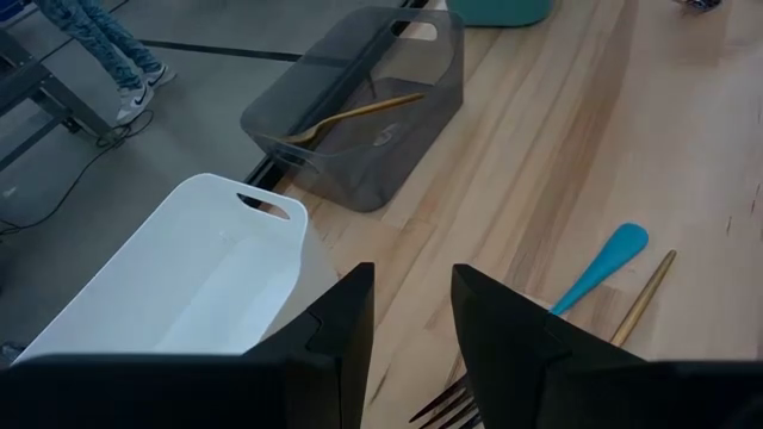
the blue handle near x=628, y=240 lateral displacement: right by 6.2 inches
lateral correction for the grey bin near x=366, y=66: left
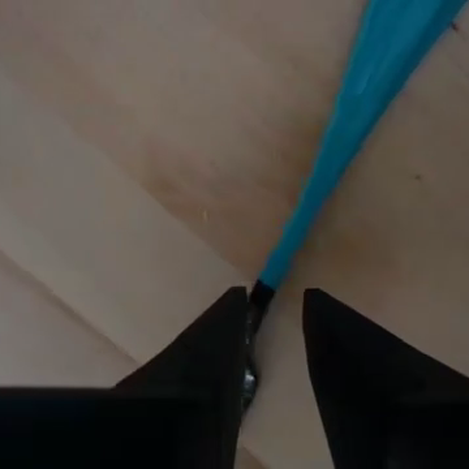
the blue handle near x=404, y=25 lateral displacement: right by 1.2 inches
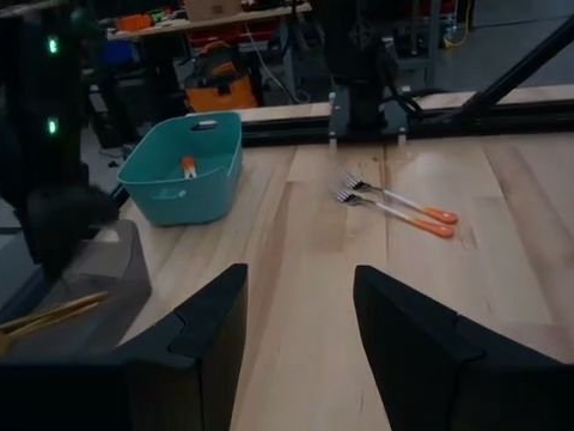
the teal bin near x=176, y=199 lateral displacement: left by 5.2 inches
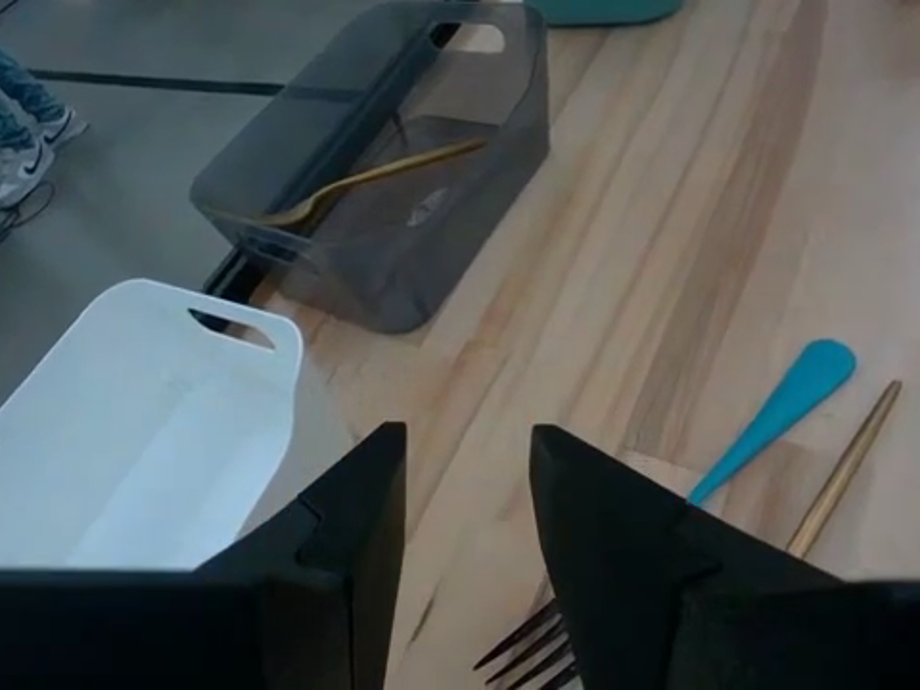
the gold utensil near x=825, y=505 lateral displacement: right by 5.6 inches
